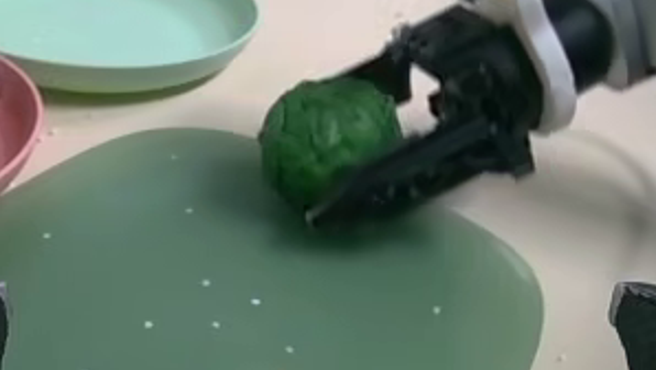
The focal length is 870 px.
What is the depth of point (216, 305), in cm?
31.0
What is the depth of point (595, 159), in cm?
43.7
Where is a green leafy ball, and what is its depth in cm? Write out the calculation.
Position in the image: (329, 126)
Endpoints: (264, 174), (378, 91)
Size in the image = sqrt((378 - 264)^2 + (174 - 91)^2) = 141 px
True size: about 5.5 cm
Distance from the camera = focal length * true size / size in the image = 870 * 5.5 / 141 = 33.9 cm
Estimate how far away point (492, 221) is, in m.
0.377
